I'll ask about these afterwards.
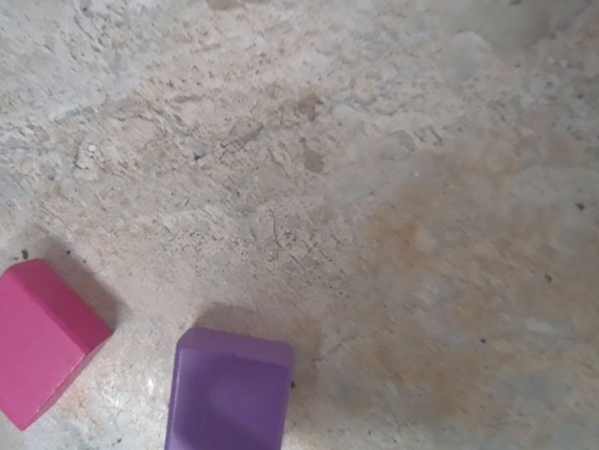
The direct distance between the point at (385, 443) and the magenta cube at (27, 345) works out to 3.9 inches.
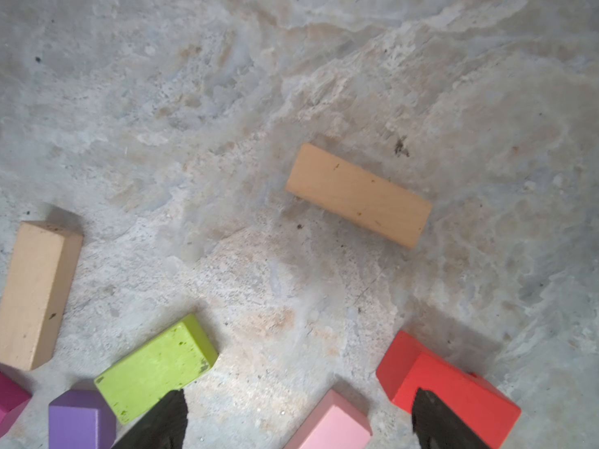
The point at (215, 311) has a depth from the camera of 6.3 inches.
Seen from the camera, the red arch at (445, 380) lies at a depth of 5.1 inches.
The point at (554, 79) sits 6.3 inches from the camera.
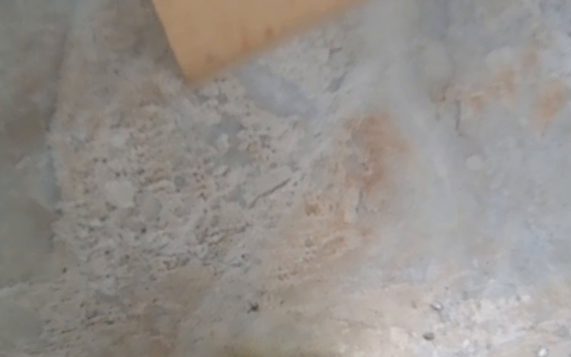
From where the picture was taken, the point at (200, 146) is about 3.3 inches away.
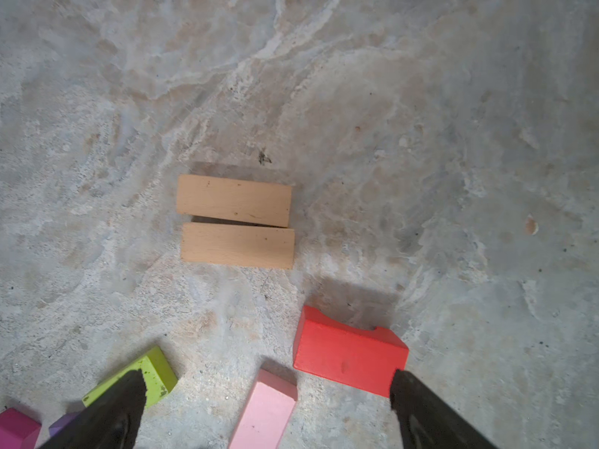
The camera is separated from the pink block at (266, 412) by 6.3 inches.
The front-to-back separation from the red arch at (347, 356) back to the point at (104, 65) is 1.0 inches.
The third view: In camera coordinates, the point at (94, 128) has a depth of 3.2 inches.
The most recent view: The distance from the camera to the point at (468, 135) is 7.0 inches.
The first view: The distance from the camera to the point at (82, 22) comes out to 4.7 inches.
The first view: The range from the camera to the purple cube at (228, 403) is 4.4 inches.
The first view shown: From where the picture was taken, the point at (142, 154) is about 4.8 inches away.
